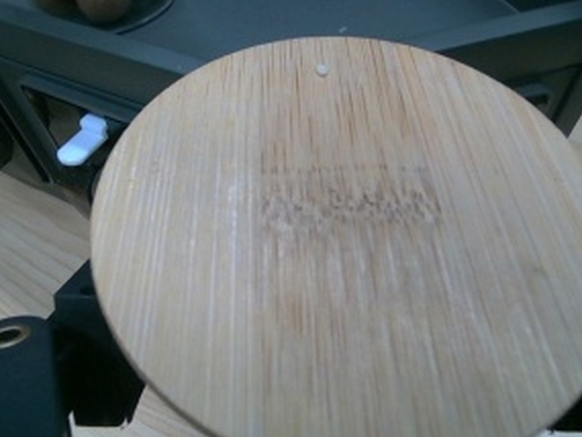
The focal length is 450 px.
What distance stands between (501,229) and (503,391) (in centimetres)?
2.5

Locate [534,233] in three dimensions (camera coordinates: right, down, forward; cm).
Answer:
(3.8, 0.2, 7.0)

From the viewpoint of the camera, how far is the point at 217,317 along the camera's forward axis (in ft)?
0.202

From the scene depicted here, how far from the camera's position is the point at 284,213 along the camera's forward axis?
0.071 m

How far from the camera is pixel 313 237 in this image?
6.9 centimetres

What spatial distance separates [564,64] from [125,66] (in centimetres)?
15.2

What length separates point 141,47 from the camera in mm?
142

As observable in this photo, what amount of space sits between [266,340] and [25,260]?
0.842ft

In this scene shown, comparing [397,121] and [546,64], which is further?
[546,64]

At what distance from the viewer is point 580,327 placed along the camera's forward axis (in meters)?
0.061

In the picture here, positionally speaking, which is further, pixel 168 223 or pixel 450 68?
pixel 450 68

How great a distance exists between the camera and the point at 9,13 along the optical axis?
0.161 metres

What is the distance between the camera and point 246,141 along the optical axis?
0.080m

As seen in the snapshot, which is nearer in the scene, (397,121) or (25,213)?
(397,121)

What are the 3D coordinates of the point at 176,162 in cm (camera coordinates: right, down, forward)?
(-2.0, -1.0, 7.7)

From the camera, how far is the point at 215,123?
83mm

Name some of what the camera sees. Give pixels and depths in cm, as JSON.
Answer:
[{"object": "round bamboo lid", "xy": [354, 250], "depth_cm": 6.8}]

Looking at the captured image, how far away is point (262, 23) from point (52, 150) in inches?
4.90
